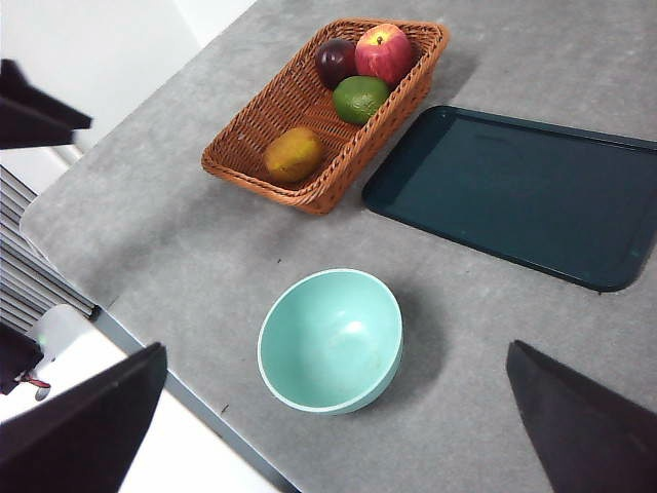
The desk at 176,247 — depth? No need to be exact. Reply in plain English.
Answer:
Estimated at 0.57 meters.
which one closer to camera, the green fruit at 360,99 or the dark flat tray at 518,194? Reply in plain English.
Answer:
The closer one is the dark flat tray.
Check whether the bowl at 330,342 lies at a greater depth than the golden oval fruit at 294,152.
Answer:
No
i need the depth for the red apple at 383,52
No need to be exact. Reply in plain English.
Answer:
The camera is 0.53 meters from the red apple at 383,52.
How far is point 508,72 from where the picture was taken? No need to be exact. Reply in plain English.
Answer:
Maybe 0.55 meters.
